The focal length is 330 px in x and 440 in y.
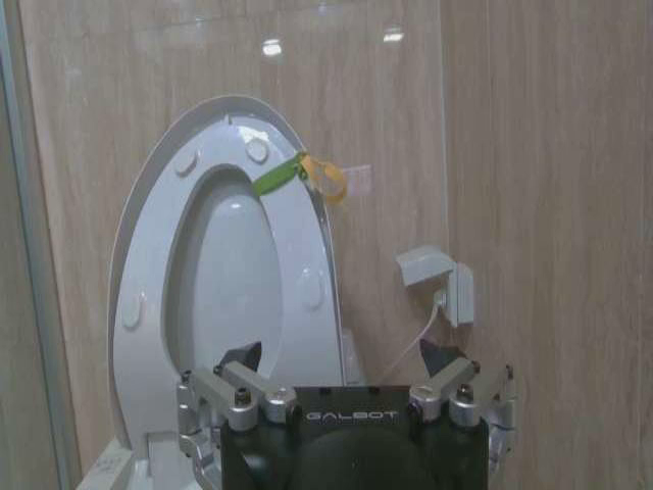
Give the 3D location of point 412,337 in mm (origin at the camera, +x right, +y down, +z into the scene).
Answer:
(203, 162, 811)

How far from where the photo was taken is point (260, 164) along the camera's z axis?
22.22 inches

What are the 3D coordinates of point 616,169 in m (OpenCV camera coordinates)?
(0.317, -0.065, 0.363)

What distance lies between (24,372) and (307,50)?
0.948m

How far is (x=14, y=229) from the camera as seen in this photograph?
82.9cm

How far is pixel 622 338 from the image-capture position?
36.3cm

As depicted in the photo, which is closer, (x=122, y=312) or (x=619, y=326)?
(x=619, y=326)

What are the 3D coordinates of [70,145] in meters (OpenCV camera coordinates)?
(-0.689, -0.206, 0.871)

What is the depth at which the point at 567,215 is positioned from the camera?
1.463 feet

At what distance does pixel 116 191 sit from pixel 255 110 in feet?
1.637

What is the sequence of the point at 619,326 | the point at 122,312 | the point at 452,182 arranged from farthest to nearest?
1. the point at 452,182
2. the point at 122,312
3. the point at 619,326

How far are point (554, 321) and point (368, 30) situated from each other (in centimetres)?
63.5

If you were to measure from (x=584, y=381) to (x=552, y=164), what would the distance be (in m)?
0.226

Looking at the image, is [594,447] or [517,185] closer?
[594,447]

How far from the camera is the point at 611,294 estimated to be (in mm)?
376

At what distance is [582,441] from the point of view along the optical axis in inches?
17.08

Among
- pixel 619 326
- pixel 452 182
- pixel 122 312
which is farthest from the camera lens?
pixel 452 182

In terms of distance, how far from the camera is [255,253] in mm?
583

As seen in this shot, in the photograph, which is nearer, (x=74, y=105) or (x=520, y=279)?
(x=520, y=279)

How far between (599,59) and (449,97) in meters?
0.439

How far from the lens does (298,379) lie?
18.02 inches

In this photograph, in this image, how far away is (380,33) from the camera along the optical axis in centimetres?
81.6

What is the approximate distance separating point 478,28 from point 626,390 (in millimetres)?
582
